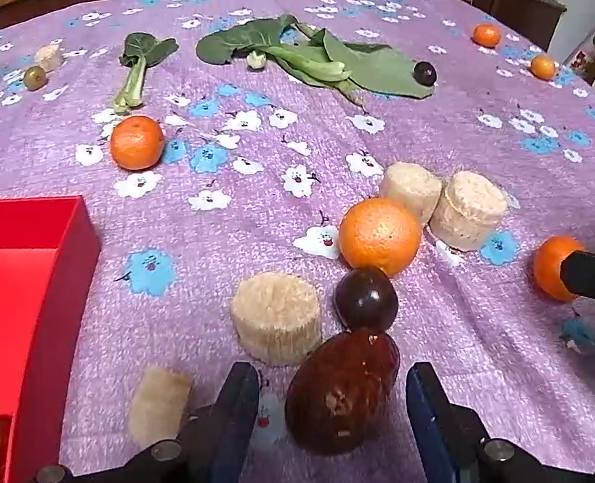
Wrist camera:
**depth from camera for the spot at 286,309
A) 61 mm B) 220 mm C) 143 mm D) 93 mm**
C) 143 mm

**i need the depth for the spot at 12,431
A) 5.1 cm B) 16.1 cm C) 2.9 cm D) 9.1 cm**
D) 9.1 cm

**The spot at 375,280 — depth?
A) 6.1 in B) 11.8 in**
A) 6.1 in

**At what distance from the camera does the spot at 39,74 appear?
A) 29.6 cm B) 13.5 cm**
A) 29.6 cm

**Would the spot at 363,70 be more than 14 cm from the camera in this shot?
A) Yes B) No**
A) Yes

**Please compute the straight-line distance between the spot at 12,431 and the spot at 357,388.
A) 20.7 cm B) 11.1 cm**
B) 11.1 cm

